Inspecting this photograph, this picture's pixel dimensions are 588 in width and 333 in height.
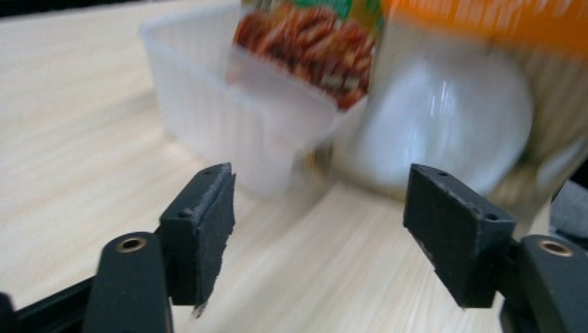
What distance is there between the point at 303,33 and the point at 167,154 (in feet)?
0.543

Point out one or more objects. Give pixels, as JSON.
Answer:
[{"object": "clear plastic tray", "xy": [222, 125]}]

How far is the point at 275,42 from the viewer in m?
0.287

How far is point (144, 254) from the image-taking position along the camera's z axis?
0.200 feet

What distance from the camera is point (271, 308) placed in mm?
187

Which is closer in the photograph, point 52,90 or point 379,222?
point 379,222

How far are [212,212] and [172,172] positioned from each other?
0.605 feet

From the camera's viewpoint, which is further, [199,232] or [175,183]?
[175,183]

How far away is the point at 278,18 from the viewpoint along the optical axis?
0.905 ft

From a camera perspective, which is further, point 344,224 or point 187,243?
point 344,224

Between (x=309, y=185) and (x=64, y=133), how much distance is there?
0.210 m

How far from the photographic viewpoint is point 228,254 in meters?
0.206

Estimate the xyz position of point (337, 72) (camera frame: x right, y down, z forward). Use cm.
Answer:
(4.4, -9.5, 30.4)

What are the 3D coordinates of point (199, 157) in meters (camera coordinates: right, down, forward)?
(-0.083, -0.008, 0.261)

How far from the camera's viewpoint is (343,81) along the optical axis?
0.309 m

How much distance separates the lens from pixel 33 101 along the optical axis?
26.5 cm

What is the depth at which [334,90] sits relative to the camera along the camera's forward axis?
316 millimetres

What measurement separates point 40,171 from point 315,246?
0.209 metres
